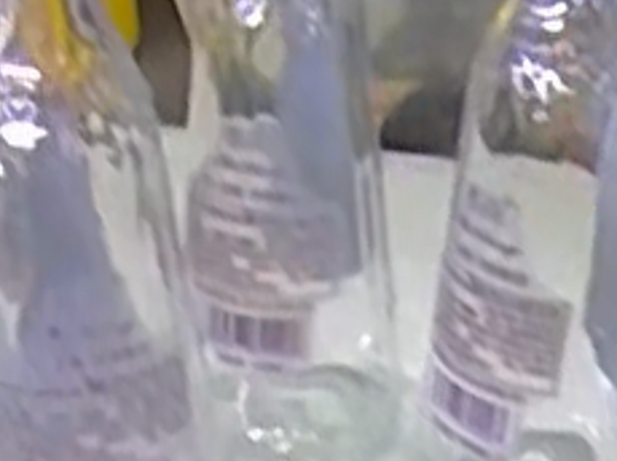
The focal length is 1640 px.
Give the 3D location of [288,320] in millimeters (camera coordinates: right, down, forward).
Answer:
(-6, 25, 458)

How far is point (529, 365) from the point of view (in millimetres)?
404

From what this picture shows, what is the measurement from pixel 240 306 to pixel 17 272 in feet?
0.270

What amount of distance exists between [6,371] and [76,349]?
0.021 m

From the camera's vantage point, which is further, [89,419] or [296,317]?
[296,317]

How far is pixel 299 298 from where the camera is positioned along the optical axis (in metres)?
0.450

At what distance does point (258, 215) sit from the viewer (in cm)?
43.9

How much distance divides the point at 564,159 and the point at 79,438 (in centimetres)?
13.3

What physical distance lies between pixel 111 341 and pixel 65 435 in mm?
25

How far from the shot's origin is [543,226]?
39.6 cm

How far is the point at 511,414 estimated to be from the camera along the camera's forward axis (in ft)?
1.353

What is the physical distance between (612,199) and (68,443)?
147 millimetres

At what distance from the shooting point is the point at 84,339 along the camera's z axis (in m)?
0.376

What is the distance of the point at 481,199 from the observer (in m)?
0.395

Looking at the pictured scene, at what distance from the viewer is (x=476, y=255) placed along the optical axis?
1.320 feet

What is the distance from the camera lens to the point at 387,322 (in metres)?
0.488

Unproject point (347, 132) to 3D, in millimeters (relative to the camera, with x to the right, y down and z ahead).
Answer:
(11, -27, 451)

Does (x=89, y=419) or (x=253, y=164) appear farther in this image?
(x=253, y=164)

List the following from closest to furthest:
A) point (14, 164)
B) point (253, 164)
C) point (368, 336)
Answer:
1. point (14, 164)
2. point (253, 164)
3. point (368, 336)

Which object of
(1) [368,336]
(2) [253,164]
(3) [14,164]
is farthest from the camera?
(1) [368,336]

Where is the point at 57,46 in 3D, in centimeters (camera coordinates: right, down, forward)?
(-6.1, -4.4, 40.0)

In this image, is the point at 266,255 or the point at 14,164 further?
the point at 266,255

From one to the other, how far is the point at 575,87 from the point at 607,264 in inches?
2.04
